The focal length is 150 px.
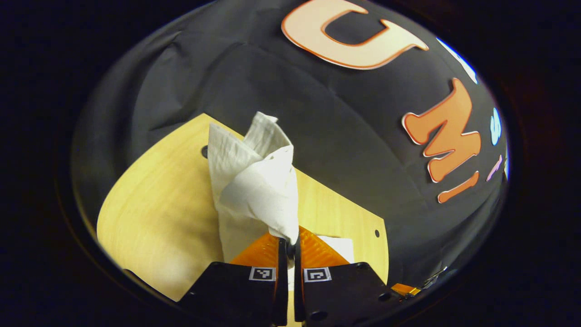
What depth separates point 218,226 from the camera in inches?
11.51

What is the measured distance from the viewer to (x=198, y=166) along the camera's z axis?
0.355m

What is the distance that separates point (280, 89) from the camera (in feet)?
1.091

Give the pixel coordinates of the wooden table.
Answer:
[150,217]

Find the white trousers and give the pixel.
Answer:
(254, 181)

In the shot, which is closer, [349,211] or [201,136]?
[201,136]

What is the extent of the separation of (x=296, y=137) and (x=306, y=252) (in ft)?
1.284

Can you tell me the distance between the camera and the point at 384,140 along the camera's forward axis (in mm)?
351

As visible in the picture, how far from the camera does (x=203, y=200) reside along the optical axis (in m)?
0.311

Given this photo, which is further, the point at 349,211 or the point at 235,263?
the point at 349,211

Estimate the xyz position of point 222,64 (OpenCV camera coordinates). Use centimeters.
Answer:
(-19.4, -33.0, 28.6)

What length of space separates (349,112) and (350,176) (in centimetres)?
28.2

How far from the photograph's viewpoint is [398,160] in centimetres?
38.0

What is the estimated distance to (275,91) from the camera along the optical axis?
0.338 meters

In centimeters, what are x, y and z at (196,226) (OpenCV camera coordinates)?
(-21.7, 16.1, 26.1)

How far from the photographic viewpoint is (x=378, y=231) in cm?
61.3

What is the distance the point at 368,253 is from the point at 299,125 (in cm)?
68.0

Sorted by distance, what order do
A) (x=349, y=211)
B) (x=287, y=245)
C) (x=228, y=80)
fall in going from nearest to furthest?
(x=287, y=245)
(x=228, y=80)
(x=349, y=211)

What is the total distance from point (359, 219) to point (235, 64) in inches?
32.81
